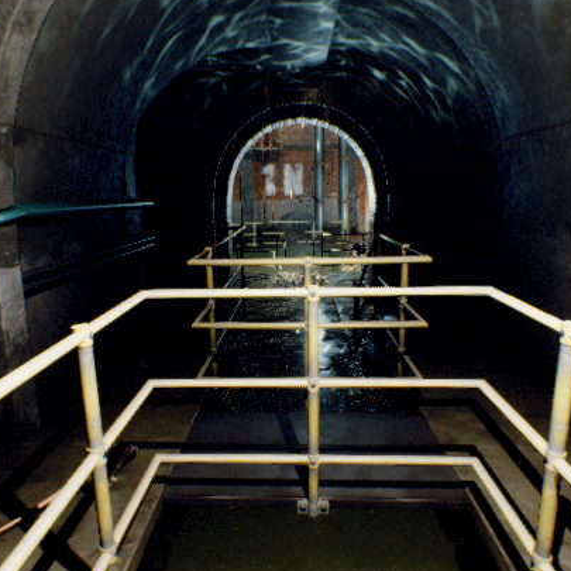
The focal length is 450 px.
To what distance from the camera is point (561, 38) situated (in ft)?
11.5

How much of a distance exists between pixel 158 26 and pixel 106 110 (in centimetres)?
99

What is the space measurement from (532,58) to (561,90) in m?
0.42

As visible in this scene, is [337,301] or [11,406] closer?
[11,406]

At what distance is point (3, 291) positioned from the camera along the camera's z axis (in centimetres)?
298

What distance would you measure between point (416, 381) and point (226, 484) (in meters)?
1.32

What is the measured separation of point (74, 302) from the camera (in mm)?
4397

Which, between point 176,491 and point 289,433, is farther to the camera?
point 289,433

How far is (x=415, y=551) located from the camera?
136 inches

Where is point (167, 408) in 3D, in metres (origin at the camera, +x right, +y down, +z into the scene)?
(-0.99, 1.03, 3.70)

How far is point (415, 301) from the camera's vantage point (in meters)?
8.78

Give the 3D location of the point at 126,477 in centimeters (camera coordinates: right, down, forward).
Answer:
(-101, 121, 278)

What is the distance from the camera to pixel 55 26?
10.9ft

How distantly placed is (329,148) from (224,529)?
2213 cm

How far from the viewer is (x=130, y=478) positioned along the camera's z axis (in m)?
2.77

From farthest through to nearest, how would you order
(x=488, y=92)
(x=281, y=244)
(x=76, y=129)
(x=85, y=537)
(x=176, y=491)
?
(x=281, y=244), (x=488, y=92), (x=76, y=129), (x=176, y=491), (x=85, y=537)

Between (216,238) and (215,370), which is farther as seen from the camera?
(216,238)

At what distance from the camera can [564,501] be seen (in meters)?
2.56

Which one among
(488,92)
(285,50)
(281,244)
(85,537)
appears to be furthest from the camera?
(281,244)

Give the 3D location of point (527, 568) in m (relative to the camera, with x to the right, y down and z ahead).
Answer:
(1.12, 1.32, 2.09)

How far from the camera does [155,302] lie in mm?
8126

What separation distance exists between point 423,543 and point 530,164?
11.8ft

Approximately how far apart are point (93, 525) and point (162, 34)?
15.1 feet
